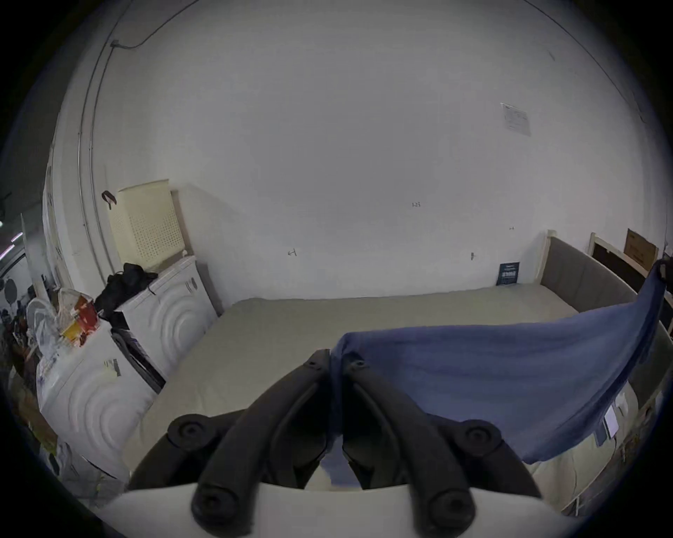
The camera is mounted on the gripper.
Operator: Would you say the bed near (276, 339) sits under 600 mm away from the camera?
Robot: nope
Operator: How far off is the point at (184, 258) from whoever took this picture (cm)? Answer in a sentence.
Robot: From the viewpoint of this photo, the point at (184, 258) is 93.3 cm away.
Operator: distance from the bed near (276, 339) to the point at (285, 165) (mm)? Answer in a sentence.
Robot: The segment joining the bed near (276, 339) and the point at (285, 165) has a length of 795 mm.
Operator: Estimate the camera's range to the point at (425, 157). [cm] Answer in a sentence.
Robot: The point at (425, 157) has a depth from the camera of 74.9 cm.
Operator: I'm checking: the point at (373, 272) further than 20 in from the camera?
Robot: yep
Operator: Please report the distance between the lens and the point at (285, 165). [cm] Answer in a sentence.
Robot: The estimated depth of the point at (285, 165) from the camera is 83.1 cm.
